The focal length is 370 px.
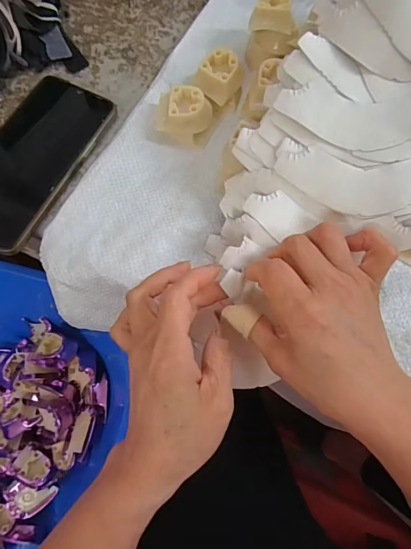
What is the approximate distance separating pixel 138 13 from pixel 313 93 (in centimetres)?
24.4

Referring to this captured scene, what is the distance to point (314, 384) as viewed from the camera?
211 millimetres

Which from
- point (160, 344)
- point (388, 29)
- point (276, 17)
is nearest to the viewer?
point (160, 344)

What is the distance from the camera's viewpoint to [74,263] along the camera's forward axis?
0.965 ft

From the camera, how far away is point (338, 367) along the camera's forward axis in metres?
0.20

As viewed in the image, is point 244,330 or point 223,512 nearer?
point 244,330

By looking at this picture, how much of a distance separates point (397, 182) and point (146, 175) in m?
0.20

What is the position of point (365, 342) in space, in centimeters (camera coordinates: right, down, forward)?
(9.1, 3.9, 21.1)

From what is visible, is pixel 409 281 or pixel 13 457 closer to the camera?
pixel 409 281

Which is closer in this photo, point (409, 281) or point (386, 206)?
point (386, 206)

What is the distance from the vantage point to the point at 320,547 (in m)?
0.39

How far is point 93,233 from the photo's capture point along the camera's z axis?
0.979 ft

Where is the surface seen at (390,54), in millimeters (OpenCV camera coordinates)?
(120, -142, 240)

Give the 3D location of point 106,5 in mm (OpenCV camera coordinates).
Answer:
(-104, -281, 387)

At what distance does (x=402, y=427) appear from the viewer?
0.656 feet

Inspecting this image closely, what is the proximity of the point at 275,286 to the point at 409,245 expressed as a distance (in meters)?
0.10

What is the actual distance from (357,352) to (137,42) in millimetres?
355

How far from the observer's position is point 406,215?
0.24 m

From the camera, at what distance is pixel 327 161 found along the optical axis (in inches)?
9.98

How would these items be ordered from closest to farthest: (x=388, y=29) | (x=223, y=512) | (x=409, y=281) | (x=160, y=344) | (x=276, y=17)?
(x=160, y=344), (x=388, y=29), (x=409, y=281), (x=276, y=17), (x=223, y=512)

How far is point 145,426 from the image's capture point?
8.35 inches

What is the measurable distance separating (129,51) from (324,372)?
13.72 inches

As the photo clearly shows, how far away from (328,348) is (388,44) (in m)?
0.20
